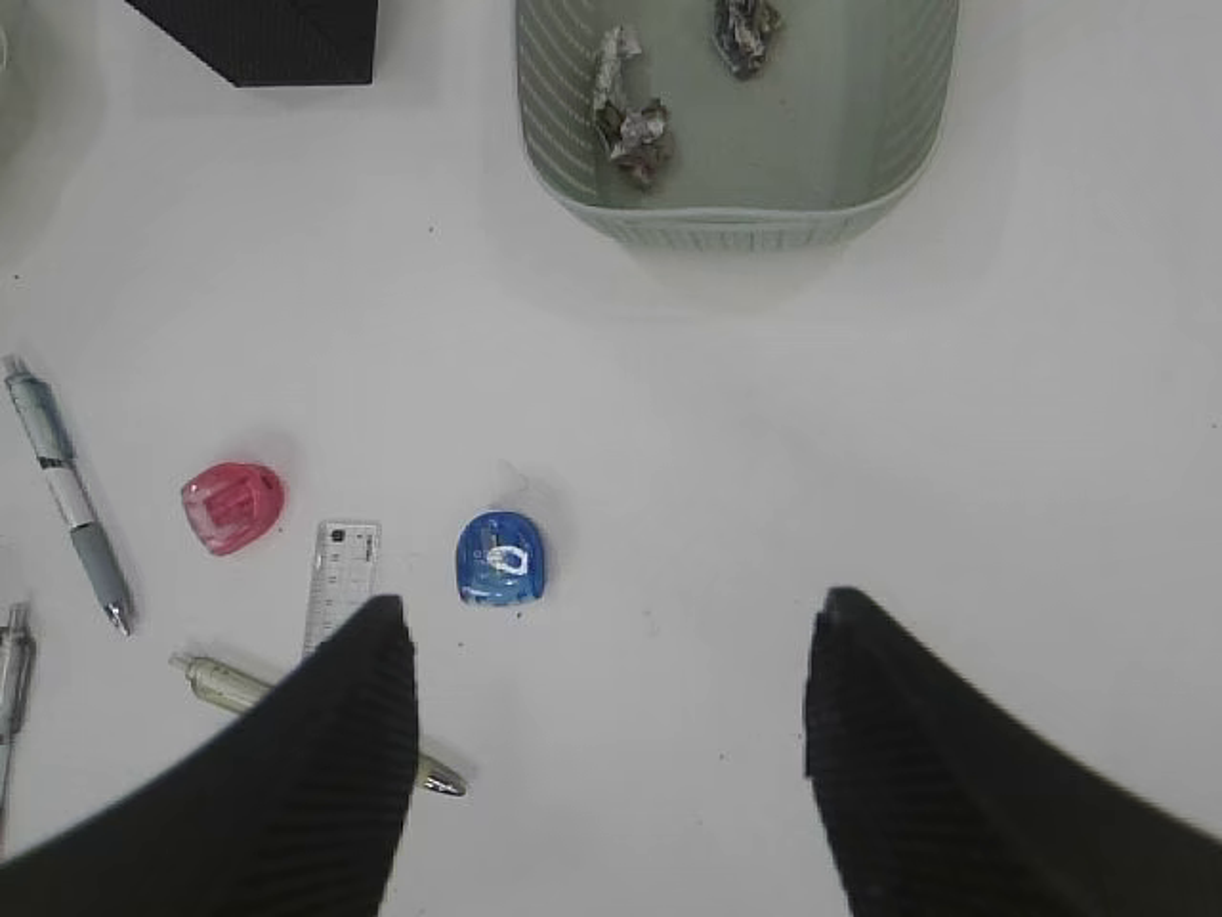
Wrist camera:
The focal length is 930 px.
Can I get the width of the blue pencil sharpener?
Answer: approximately 0.037 metres
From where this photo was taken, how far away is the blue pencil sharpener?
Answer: approximately 0.401 metres
